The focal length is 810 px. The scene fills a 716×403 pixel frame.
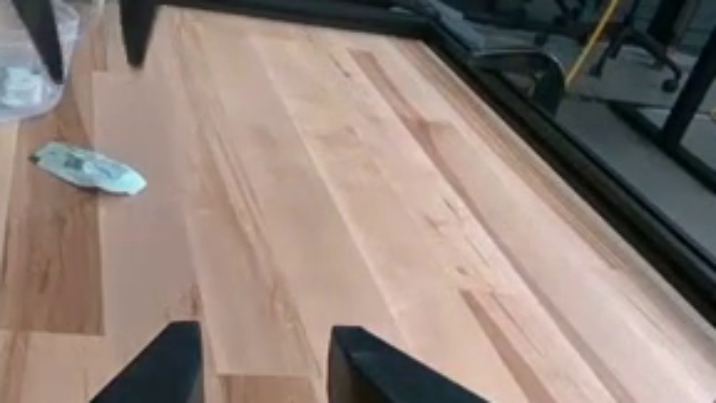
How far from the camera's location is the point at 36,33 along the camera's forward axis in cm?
35.1

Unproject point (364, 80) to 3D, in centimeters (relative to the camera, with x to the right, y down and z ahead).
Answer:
(0.2, -9.6, 65.8)

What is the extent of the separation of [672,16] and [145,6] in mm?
4129

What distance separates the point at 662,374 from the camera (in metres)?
0.409

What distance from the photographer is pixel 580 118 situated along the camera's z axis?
155.78 inches

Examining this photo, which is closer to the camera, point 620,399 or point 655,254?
point 620,399

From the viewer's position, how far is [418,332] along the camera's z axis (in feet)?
1.247

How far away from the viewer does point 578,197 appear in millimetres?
566

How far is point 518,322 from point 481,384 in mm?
61

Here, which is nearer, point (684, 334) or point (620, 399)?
point (620, 399)

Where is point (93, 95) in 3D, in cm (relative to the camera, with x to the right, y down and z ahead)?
(-17.0, -6.8, 50.0)

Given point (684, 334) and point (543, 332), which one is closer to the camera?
point (543, 332)

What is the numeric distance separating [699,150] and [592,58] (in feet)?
2.070

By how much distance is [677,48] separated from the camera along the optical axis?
4.263m

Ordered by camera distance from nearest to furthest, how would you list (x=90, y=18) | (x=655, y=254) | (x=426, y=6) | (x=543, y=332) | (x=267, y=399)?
(x=267, y=399) → (x=543, y=332) → (x=655, y=254) → (x=90, y=18) → (x=426, y=6)

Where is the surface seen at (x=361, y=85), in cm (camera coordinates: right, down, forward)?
(0.0, -9.0, 64.6)

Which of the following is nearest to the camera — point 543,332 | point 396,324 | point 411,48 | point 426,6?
point 396,324

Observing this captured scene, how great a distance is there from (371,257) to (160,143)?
0.476ft

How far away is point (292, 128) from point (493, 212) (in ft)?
0.453

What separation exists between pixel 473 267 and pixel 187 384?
37.3 cm

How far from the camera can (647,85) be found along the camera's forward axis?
4133mm

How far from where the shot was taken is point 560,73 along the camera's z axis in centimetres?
73.6

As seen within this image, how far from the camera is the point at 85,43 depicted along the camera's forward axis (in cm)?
57.0
